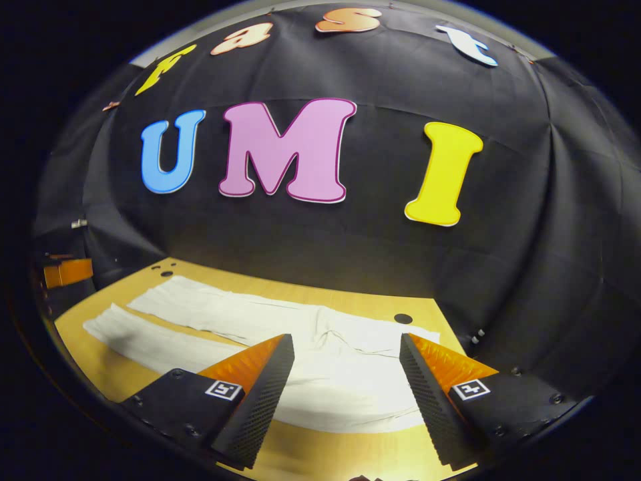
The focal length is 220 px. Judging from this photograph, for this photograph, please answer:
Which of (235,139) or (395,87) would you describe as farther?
(235,139)

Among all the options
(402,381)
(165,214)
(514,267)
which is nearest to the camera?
(402,381)

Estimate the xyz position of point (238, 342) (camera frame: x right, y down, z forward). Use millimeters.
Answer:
(-187, 246, 393)

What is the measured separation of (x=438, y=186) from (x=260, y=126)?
1.512ft

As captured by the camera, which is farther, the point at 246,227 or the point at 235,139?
the point at 246,227

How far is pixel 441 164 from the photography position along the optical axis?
40.9 centimetres

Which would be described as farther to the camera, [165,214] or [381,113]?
[165,214]

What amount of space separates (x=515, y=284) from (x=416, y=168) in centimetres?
53.0

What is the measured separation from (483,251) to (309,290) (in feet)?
1.825

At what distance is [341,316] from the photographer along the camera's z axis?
52.9cm

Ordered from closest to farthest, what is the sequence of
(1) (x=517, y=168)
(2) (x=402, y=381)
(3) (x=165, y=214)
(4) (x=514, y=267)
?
(2) (x=402, y=381) → (1) (x=517, y=168) → (4) (x=514, y=267) → (3) (x=165, y=214)

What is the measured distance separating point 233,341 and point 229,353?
3.7 centimetres

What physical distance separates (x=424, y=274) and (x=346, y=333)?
0.303 meters

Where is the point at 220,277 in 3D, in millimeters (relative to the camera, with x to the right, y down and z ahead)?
(-347, 140, 670)

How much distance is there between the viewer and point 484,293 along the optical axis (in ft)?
1.719

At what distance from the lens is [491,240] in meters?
0.471

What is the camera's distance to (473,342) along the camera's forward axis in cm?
55.7

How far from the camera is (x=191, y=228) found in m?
0.620

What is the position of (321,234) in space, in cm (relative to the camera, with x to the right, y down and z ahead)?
(0.2, -1.7, 55.7)

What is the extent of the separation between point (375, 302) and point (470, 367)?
565mm

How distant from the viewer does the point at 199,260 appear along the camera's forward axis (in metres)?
0.690

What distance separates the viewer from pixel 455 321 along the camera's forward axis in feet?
1.955

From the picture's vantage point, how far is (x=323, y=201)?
506mm
